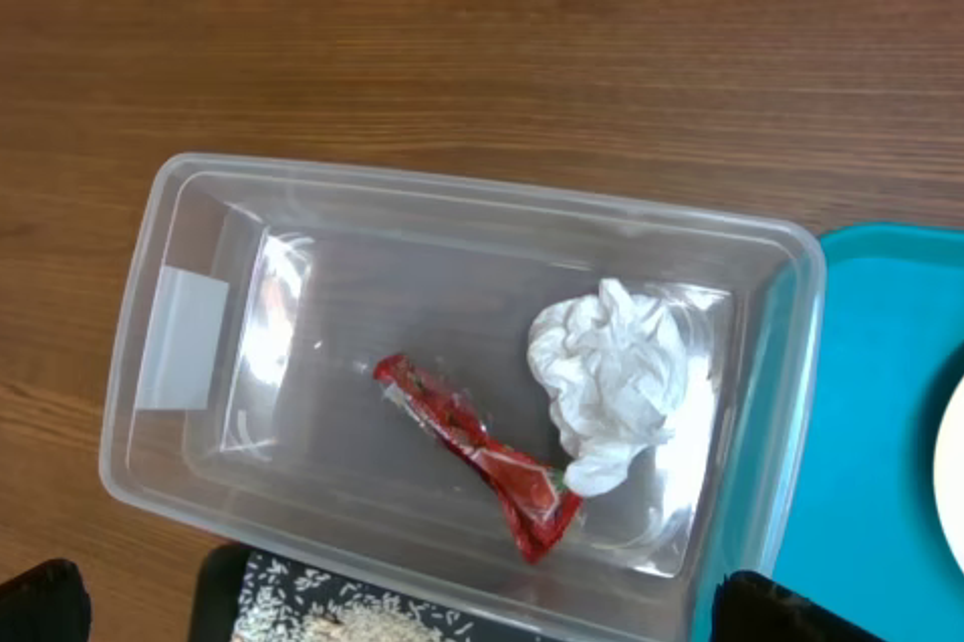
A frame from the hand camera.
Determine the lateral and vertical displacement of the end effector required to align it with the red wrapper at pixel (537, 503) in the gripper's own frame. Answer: Right by 7.2 centimeters and down by 15.0 centimeters
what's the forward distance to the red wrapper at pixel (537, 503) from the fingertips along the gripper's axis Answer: 21.3 centimeters
